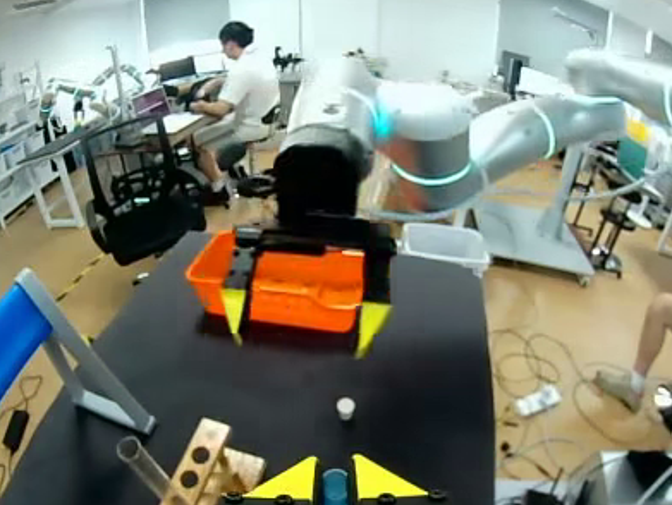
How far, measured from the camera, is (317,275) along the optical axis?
0.679 metres

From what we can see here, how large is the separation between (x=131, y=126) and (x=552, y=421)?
2.330 metres

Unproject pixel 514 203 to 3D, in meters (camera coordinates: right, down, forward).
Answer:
(1.510, -0.473, 2.854)

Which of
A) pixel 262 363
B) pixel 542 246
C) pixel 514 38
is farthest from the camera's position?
pixel 514 38

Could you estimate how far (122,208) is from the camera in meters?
1.720

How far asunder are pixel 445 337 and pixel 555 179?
3.925 meters

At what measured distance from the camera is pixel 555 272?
2087 mm

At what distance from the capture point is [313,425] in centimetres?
44.7

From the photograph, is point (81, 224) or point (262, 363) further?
point (81, 224)

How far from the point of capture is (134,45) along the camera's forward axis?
4805 mm

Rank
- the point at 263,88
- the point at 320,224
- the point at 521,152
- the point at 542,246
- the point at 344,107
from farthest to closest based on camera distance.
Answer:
1. the point at 263,88
2. the point at 542,246
3. the point at 521,152
4. the point at 344,107
5. the point at 320,224

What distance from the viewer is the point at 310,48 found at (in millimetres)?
4632

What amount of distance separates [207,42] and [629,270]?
6.033 meters

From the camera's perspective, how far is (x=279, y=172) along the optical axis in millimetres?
278

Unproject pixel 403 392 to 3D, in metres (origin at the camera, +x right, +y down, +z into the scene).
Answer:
(0.098, 0.199, 0.492)

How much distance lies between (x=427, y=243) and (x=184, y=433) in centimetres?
163.5

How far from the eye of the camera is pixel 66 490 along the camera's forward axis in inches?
12.66

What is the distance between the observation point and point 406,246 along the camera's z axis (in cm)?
185.9

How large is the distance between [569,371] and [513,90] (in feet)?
12.766

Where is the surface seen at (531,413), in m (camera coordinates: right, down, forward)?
(0.812, 0.620, 1.232)

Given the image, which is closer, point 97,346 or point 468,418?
point 468,418

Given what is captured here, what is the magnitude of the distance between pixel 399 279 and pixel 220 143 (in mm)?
1995

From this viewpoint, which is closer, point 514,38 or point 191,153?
point 191,153
